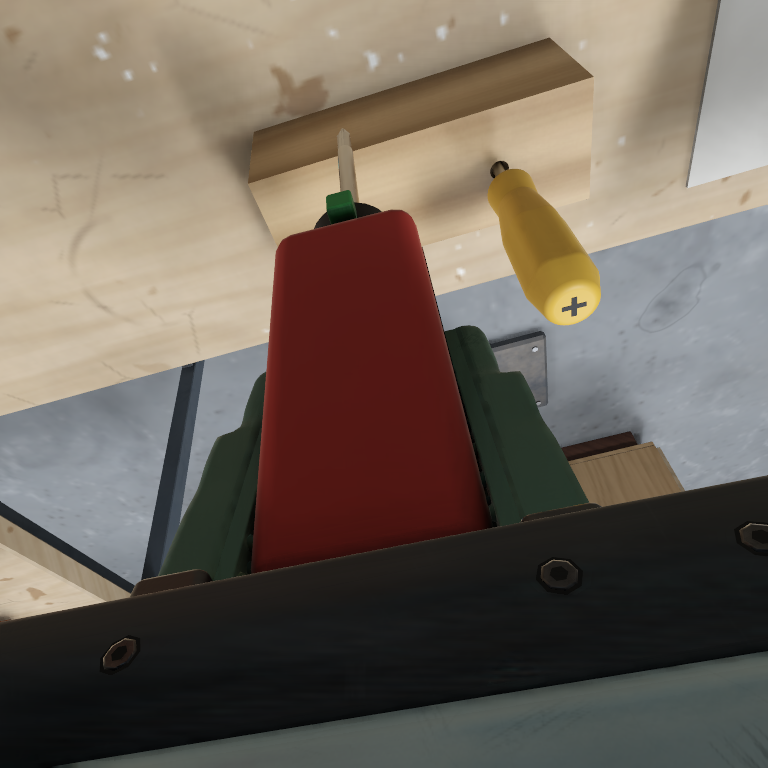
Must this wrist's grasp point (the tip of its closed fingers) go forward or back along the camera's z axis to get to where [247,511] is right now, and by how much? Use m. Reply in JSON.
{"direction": "back", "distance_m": 0.053}

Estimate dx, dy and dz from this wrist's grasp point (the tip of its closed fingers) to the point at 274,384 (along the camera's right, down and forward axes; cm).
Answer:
(-2.1, 0.2, -3.8)

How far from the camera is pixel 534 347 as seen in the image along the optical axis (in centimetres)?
169.6

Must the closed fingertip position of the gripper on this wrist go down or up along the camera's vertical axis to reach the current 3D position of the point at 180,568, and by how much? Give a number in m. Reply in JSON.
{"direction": "down", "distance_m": 0.032}

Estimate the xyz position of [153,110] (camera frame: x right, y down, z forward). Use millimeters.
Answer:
(-140, -166, 326)

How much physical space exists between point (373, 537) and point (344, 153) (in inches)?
7.19

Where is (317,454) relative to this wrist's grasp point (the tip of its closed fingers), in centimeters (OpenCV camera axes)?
(-1.0, 1.5, -5.3)

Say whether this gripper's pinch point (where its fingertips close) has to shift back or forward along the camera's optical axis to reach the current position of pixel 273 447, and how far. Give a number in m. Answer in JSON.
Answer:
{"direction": "back", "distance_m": 0.049}

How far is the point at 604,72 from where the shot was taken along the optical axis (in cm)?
34.1

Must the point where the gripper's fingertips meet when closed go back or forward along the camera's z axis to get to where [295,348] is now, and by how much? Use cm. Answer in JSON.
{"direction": "back", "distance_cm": 3.2}

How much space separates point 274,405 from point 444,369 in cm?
3.6

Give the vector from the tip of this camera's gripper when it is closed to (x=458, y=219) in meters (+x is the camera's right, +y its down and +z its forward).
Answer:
(0.048, -0.099, 0.174)

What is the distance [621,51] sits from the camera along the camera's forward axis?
33.3 cm

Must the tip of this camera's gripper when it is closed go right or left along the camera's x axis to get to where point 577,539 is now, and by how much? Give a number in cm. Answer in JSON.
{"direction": "right", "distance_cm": 2.5}

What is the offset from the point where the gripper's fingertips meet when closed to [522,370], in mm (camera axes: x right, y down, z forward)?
(461, -43, 1622)

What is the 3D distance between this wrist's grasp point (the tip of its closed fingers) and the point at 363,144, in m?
0.19

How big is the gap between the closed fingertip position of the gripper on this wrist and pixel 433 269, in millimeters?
301

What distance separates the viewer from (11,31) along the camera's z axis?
290mm

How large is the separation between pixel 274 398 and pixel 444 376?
0.117 feet

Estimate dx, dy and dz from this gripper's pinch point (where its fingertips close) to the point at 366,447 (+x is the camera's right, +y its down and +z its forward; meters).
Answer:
(0.000, 0.013, -0.055)
